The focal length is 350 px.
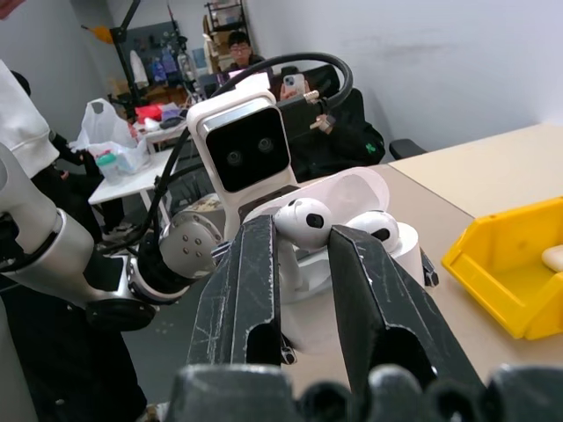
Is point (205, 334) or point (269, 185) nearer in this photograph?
point (205, 334)

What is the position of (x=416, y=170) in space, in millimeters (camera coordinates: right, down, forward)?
(279, -82, 703)

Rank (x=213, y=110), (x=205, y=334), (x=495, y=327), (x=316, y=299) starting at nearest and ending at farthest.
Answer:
(x=205, y=334) < (x=316, y=299) < (x=213, y=110) < (x=495, y=327)

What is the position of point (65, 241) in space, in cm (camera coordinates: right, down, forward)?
(-16.8, 2.4, 27.2)

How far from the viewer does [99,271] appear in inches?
12.12

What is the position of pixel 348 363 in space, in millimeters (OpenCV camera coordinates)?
(15, 34, 76)

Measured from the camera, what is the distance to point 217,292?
0.065 meters

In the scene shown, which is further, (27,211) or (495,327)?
(495,327)

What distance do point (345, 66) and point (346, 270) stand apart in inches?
7.98

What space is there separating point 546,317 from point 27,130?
992mm

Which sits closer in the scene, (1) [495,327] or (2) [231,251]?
(2) [231,251]

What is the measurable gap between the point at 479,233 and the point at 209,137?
31.9cm

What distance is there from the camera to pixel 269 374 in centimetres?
4.6

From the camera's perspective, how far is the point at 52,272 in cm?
26.8

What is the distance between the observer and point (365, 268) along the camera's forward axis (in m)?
0.070

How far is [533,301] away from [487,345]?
0.055m

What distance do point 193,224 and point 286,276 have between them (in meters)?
0.167

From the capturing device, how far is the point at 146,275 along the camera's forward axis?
30.5 centimetres

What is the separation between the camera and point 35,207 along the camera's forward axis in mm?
254

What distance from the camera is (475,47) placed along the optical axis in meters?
0.917

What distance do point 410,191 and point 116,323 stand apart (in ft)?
1.665

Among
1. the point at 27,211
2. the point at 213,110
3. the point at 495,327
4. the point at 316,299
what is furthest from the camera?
the point at 495,327

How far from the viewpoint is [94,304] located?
0.306m
